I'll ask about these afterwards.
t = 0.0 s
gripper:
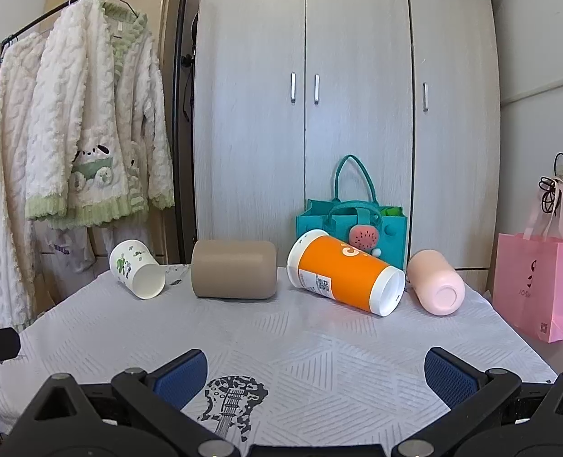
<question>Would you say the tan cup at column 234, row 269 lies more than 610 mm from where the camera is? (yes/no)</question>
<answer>no</answer>
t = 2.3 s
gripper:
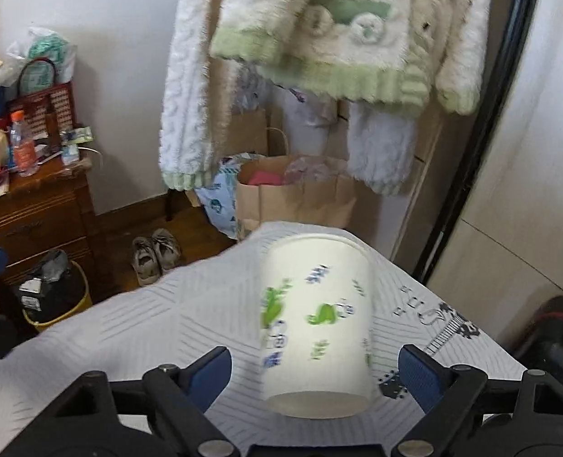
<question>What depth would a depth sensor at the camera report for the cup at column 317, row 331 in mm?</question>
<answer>Looks like 143 mm.</answer>
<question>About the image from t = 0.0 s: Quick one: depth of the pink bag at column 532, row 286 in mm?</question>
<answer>About 731 mm from the camera.</answer>
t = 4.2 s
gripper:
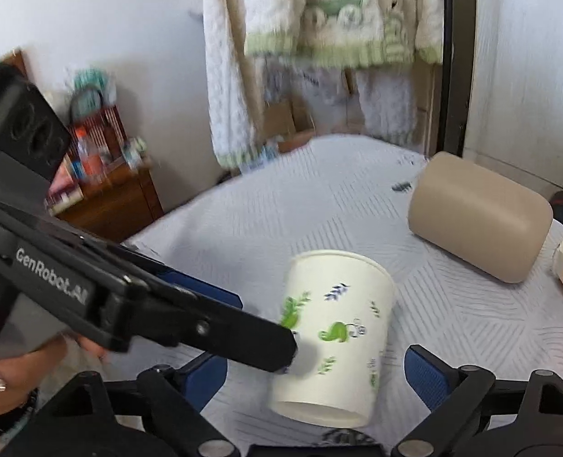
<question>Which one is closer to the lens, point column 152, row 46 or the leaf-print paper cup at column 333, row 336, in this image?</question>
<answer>I'd say the leaf-print paper cup at column 333, row 336.</answer>
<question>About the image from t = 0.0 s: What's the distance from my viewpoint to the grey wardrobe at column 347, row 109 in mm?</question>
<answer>I'd say 1021 mm.</answer>
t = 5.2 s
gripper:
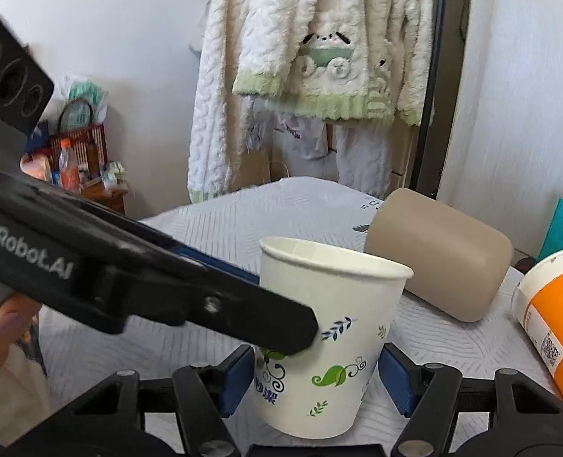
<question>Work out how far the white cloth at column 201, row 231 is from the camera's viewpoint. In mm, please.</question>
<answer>340 mm, roughly.</answer>
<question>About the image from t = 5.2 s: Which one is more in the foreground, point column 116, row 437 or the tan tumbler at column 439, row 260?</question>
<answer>Point column 116, row 437, it seems.</answer>
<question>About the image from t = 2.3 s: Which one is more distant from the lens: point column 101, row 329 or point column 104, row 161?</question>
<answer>I'd go with point column 104, row 161.</answer>
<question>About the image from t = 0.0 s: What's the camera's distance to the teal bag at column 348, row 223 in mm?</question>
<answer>Close to 873 mm.</answer>
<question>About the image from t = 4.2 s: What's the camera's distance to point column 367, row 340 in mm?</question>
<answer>Approximately 152 mm.</answer>
